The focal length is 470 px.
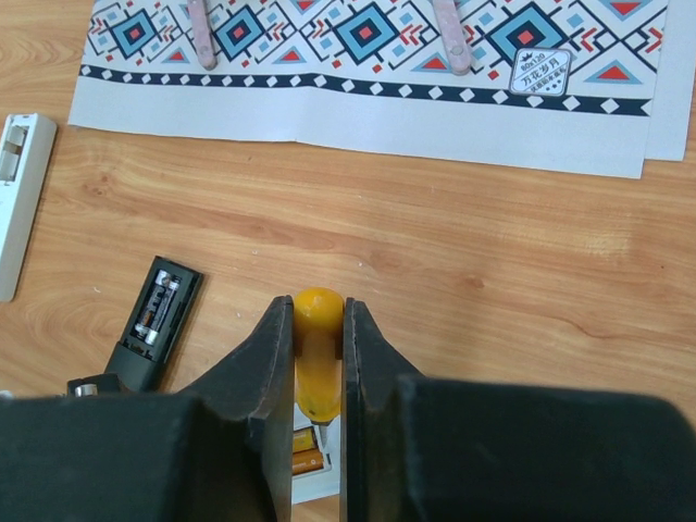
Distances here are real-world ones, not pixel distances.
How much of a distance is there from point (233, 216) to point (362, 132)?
0.099 meters

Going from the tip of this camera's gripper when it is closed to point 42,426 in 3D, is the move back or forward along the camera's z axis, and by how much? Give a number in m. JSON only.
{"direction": "back", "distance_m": 0.116}

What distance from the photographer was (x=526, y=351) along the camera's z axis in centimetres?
23.9

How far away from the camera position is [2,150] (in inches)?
13.70

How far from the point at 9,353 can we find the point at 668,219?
429 millimetres

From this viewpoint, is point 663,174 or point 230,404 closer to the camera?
point 230,404

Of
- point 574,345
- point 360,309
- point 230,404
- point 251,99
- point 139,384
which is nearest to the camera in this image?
point 230,404

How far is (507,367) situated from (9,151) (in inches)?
15.43

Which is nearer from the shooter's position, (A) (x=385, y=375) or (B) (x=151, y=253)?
(A) (x=385, y=375)

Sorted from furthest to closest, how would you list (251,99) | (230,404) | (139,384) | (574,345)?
(251,99) > (139,384) > (574,345) > (230,404)

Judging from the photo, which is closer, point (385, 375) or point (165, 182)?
point (385, 375)

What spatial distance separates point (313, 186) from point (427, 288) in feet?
0.311

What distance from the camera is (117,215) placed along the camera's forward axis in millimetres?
328

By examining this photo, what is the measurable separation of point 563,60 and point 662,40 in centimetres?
4.6

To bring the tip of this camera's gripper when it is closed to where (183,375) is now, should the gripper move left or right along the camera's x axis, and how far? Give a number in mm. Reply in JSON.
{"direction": "left", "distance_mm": 88}

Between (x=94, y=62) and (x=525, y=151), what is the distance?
33.1 cm

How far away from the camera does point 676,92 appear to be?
0.800ft

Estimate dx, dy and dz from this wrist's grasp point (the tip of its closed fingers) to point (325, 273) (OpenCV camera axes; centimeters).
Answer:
(0.3, -1.0, 12.8)

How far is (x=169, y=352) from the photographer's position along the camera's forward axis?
28.7 centimetres

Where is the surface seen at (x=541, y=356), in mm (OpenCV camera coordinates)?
(95, 47, 237)

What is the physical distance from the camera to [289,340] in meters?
0.109

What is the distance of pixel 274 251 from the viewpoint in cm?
28.8

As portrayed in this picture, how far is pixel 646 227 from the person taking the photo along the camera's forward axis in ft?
0.776

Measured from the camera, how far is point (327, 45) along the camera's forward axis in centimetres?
30.4

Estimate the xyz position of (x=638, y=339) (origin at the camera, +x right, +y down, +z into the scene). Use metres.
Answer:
(0.136, 0.037, 0.227)

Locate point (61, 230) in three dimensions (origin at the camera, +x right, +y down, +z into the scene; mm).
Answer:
(-219, -24, 341)

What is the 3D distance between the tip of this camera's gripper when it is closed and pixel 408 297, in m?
0.122
